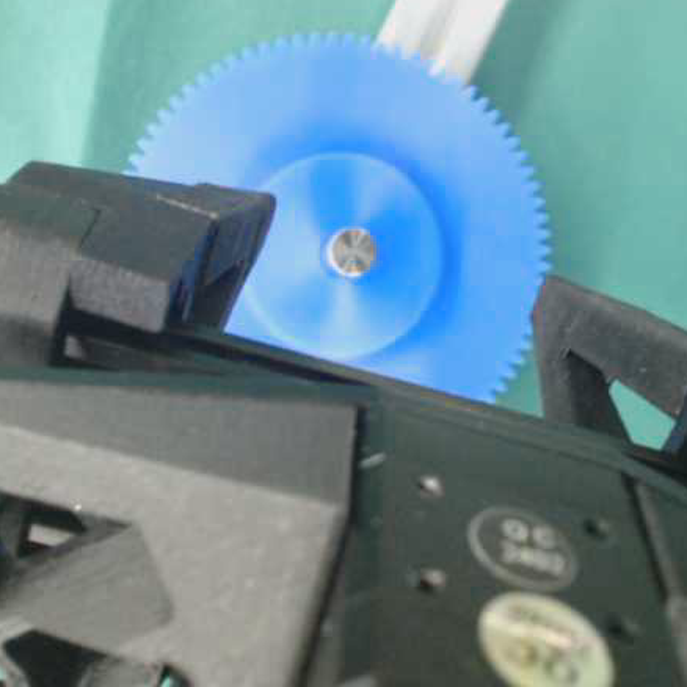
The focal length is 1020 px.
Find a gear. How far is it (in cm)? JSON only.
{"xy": [436, 156], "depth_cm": 26.5}
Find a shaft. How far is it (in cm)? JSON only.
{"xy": [350, 251], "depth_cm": 25.7}
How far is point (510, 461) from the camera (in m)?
0.10
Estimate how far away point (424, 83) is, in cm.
26.2
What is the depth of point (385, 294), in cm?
26.7
